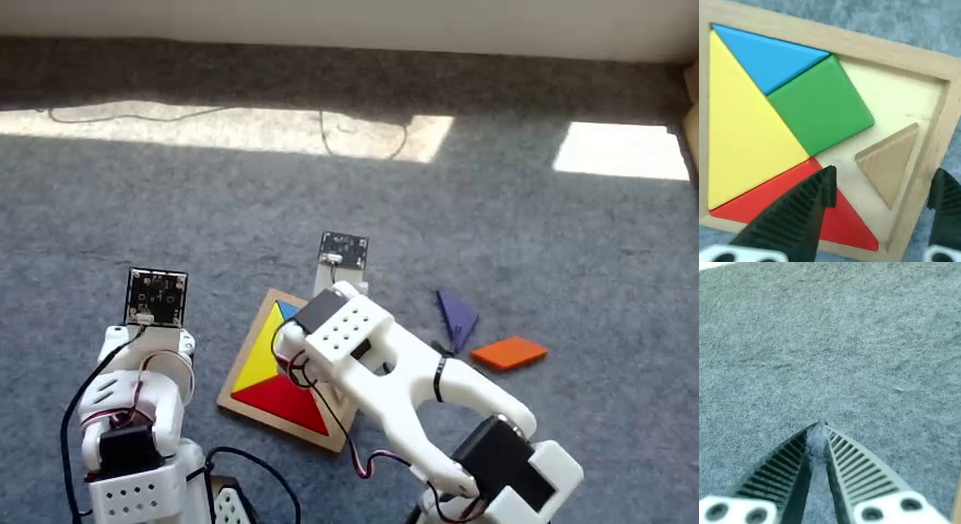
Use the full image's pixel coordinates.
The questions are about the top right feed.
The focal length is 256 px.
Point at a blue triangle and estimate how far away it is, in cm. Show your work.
Pixel: (768, 54)
Edges: (759, 87), (771, 38)
Size in the image = √((771 − 759)² + (87 − 38)²) = 50 px
True size ≈ 2.2 cm
Distance from the camera = focal length × true size / size in the image = 256 × 2.2 / 50 = 11.3 cm
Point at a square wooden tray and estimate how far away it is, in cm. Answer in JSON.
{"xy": [955, 103], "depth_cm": 11.5}
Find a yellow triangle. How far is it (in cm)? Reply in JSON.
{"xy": [745, 120], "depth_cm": 12.4}
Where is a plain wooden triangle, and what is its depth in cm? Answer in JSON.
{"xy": [889, 160], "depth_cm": 12.6}
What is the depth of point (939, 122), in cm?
12.0
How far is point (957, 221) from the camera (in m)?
0.088
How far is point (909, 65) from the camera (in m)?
0.111
